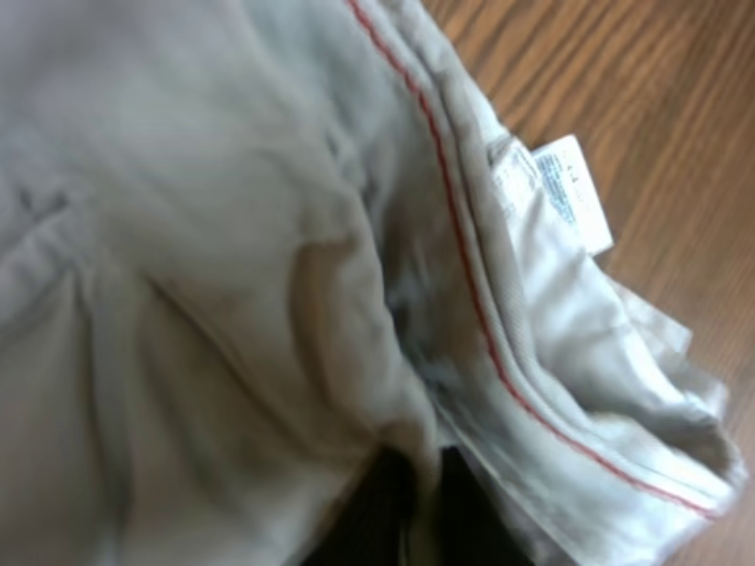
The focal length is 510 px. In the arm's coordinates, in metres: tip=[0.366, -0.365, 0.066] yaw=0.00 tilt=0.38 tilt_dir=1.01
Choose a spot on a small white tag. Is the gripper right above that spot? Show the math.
Small white tag: at (560, 162)
Where the gripper would land: (419, 465)
Error right in the picture ≈ 0.059 m
Error up in the picture ≈ 0.064 m
Picture right, in the arm's axes = (cos(yaw), sin(yaw)) = (cos(0.00), sin(0.00)) = (1.000, 0.000)
Picture up, in the arm's axes = (-sin(yaw), cos(yaw)) = (0.000, 1.000)
Move = error right × picture right + error up × picture up = 0.059 × (1.000, 0.000) + 0.064 × (0.000, 1.000) = (0.059, 0.064) m
Target = tip + move = (0.366, -0.365) + (0.059, 0.064) = (0.425, -0.301) m
Distance to move = √(0.059² + 0.064²) = 0.087 m
Lined up (within 0.02 m)? 0.087 ≥ 0.02, so no
